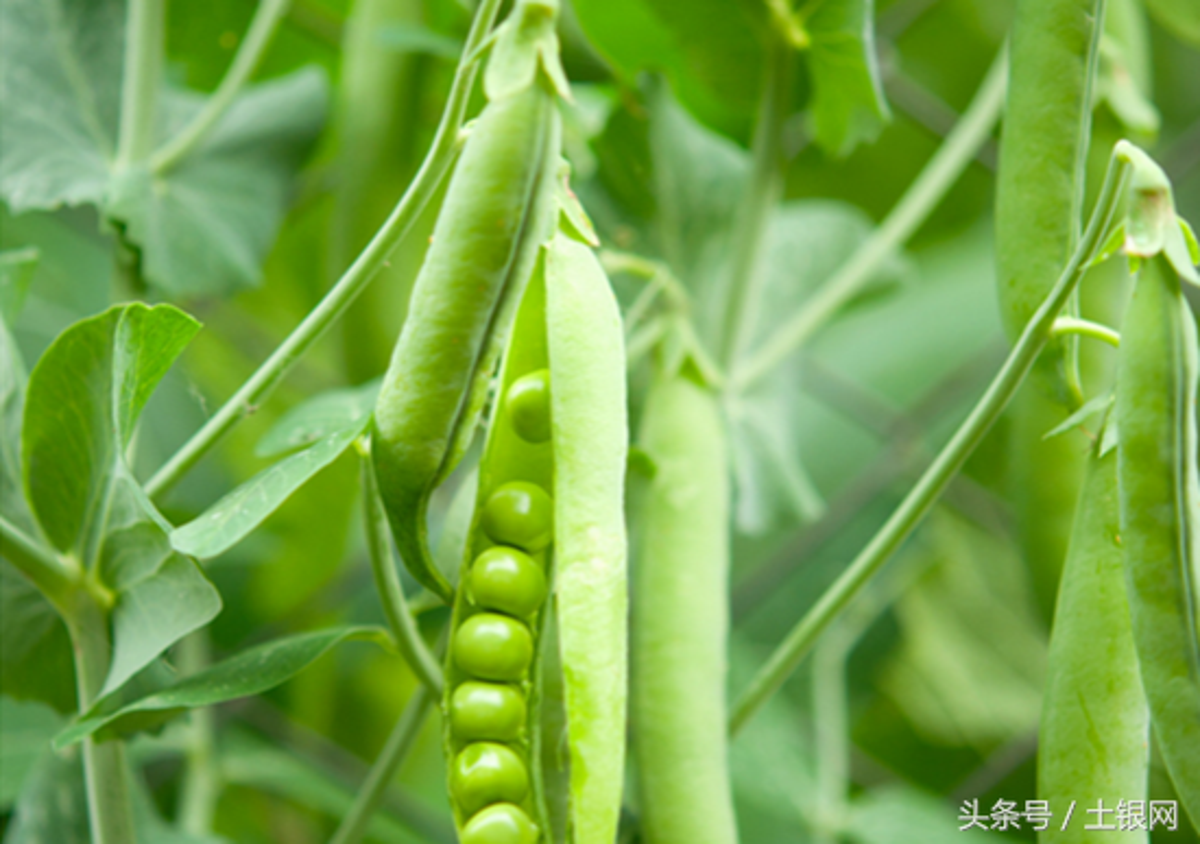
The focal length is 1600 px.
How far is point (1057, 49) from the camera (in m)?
0.203
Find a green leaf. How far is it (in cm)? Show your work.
Position in the image: (101, 476)
Endpoints: (88, 319), (140, 668)
Size in pixels = √((140 - 88)² + (668 - 319)²) = 353 px
Actual size ≈ 4.7 cm
Depth = focal length · actual size / size in pixels = 1600 · 4.7 / 353 = 21.3 cm
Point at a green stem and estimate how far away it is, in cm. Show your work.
Position in the image: (941, 461)
Endpoints: (736, 731), (1129, 164)
Size in pixels = √((1129 - 736)² + (731 - 164)²) = 690 px
Actual size ≈ 9.1 cm
Depth = focal length · actual size / size in pixels = 1600 · 9.1 / 690 = 21.1 cm
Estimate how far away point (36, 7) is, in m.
0.274
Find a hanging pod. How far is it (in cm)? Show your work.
Position in the image: (463, 304)
Endpoints: (402, 557), (542, 7)
Size in pixels = √((542 - 402)² + (557 - 7)²) = 568 px
Actual size ≈ 6.5 cm
Depth = focal length · actual size / size in pixels = 1600 · 6.5 / 568 = 18.3 cm
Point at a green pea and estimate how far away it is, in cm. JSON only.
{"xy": [494, 648], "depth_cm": 19.2}
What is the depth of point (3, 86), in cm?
26.4
